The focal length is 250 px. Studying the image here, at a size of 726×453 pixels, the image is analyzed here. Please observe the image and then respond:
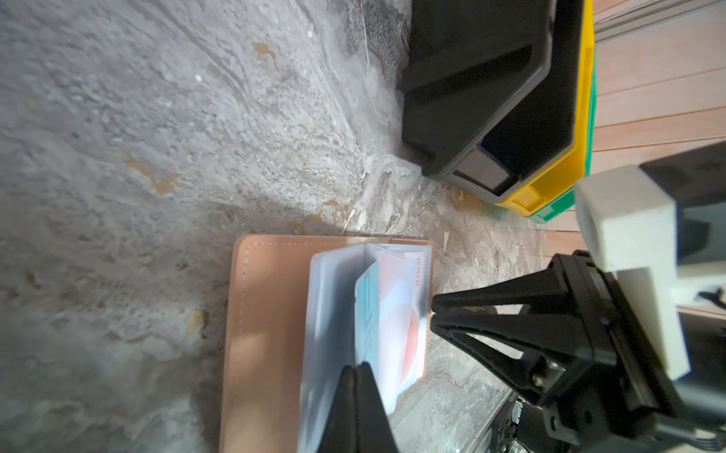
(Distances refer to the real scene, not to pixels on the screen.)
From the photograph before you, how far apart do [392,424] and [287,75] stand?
216 mm

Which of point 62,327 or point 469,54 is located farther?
point 469,54

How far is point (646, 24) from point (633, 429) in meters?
0.856

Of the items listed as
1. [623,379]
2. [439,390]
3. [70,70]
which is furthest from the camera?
[439,390]

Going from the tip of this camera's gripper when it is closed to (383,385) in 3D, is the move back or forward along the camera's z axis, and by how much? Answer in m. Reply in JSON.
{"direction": "forward", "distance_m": 0.055}

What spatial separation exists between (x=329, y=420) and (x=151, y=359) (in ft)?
0.203

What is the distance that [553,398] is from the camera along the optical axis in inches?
6.06

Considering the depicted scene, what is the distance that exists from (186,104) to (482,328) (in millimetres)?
180

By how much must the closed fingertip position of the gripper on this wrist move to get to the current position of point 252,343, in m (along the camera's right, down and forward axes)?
(-0.039, -0.010, 0.006)

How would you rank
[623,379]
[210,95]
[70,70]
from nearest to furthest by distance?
[70,70] → [210,95] → [623,379]

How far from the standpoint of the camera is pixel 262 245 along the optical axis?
0.102 meters

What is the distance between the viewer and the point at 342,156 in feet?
0.441

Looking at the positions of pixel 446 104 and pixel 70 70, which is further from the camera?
pixel 446 104

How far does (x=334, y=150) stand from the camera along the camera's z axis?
0.131m

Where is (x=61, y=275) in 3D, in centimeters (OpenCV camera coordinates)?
(-7.9, 1.0, 6.8)

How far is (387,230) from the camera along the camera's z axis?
0.166m

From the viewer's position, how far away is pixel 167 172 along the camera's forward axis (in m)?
0.083

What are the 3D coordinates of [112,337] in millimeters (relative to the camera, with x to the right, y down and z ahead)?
(-73, 29, 76)

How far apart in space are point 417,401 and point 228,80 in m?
0.238

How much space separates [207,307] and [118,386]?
3.1cm

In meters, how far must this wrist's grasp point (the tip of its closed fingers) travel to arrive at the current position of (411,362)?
0.101

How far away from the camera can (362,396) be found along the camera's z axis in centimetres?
7.6

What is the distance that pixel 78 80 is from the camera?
0.223ft

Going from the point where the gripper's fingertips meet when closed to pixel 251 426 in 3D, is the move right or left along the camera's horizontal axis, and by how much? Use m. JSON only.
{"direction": "left", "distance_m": 0.041}

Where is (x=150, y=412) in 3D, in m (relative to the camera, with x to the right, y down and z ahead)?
(-0.067, 0.055, 0.084)

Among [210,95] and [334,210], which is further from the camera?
[334,210]

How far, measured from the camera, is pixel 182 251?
0.087 metres
